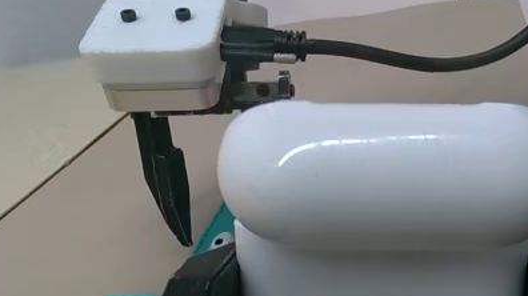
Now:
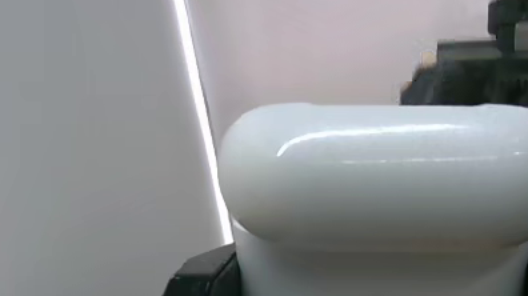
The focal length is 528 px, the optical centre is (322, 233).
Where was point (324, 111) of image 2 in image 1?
moved
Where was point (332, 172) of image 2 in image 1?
moved
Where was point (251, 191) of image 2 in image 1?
moved
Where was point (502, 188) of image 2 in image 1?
moved
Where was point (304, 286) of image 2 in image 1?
moved
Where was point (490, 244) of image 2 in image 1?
on the gripper
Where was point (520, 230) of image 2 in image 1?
on the gripper
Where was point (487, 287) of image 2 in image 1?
moved
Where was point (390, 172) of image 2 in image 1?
moved
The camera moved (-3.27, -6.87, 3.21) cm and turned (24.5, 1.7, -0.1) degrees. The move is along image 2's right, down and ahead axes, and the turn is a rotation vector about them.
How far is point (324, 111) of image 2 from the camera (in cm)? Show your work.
Match in image 1: it moved, so can't triangulate
Depth by eye ≈ 7.5 cm
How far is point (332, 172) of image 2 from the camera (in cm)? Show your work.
Match in image 1: it moved, so can't triangulate
Depth by eye ≈ 7.2 cm
